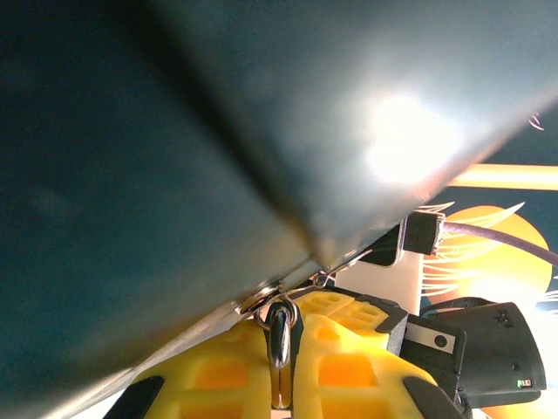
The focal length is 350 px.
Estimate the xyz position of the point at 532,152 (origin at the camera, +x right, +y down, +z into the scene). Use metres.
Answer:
(0.450, -0.104, 0.603)

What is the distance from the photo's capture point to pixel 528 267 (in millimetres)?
626

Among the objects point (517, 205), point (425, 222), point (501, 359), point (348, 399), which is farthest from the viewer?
point (517, 205)

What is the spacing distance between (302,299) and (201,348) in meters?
0.092

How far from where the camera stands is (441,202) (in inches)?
25.11

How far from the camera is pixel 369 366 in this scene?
6.8 cm

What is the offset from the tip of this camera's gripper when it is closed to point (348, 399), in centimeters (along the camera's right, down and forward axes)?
(1.1, -0.2, -3.5)

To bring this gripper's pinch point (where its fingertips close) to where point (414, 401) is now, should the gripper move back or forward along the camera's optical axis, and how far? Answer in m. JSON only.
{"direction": "back", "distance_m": 0.037}

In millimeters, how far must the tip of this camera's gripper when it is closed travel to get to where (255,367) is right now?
25

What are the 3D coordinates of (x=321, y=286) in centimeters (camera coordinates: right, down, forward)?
(2.4, 4.1, 19.0)

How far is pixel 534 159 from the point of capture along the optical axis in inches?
23.75

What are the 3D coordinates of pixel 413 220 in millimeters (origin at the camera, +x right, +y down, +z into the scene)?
(76, 5, 192)

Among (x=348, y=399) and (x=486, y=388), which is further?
(x=486, y=388)

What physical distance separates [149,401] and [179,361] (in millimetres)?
12

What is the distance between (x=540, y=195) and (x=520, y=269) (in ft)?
0.455

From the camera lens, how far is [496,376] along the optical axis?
0.217 metres

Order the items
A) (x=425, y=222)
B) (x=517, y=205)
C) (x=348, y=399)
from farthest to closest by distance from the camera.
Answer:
(x=517, y=205), (x=425, y=222), (x=348, y=399)

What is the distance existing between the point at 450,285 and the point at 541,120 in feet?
1.094

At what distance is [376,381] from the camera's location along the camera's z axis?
6.3cm

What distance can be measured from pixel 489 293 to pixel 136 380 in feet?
2.401

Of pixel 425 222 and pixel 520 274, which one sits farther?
pixel 520 274

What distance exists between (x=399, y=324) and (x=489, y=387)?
126mm

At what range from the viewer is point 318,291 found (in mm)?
179

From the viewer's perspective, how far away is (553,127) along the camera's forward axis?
593mm

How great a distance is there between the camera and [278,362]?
0.073 meters

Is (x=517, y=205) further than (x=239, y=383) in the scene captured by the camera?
Yes

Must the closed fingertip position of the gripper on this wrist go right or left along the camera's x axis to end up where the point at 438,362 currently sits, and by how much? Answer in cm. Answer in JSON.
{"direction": "right", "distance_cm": 8.2}
